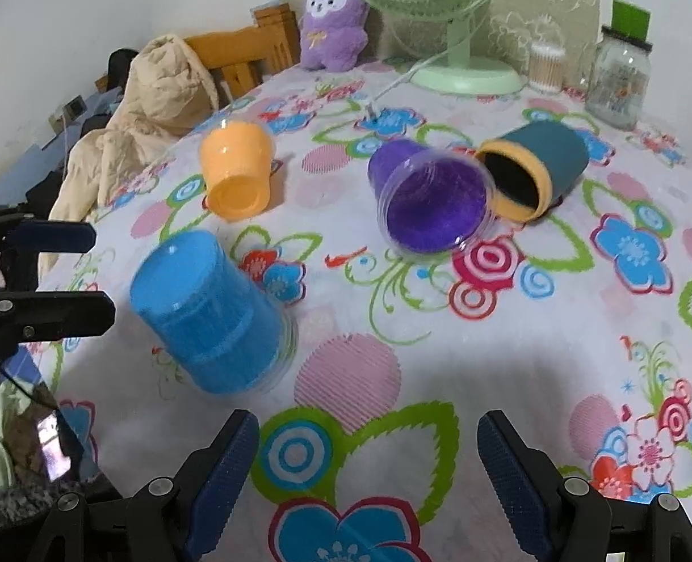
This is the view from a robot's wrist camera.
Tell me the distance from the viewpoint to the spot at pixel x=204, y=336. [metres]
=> 0.151
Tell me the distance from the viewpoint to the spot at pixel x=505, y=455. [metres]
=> 0.083
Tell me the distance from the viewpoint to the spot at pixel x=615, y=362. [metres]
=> 0.159
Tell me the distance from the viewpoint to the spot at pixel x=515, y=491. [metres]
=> 0.073
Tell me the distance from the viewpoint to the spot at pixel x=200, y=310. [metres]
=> 0.143
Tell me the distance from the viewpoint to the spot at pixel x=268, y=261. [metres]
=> 0.257
